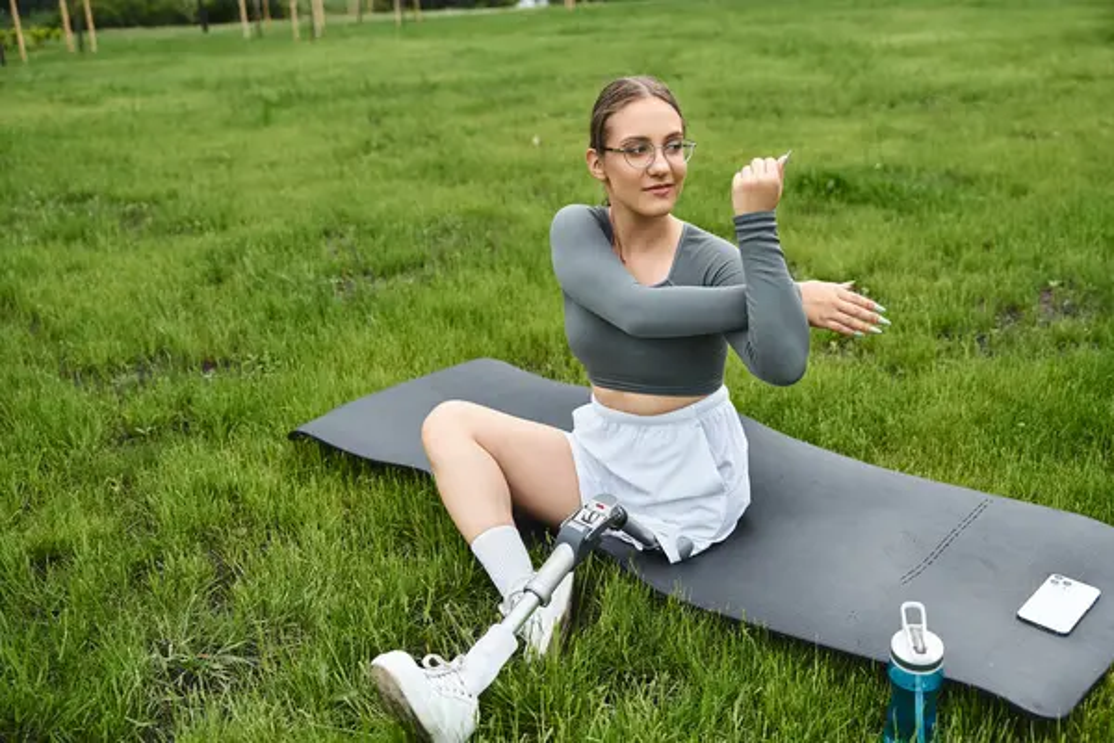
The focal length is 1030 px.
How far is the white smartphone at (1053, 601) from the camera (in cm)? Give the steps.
Edges: (1016, 614), (1100, 590)
Actual span parallel to the image plane ≈ 19.2 cm
Apparent span = √((1100 - 1016)² + (614 - 590)²) = 87 px
Depth = focal length · actual span / apparent span = 1030 · 19.2 / 87 = 227.3 cm
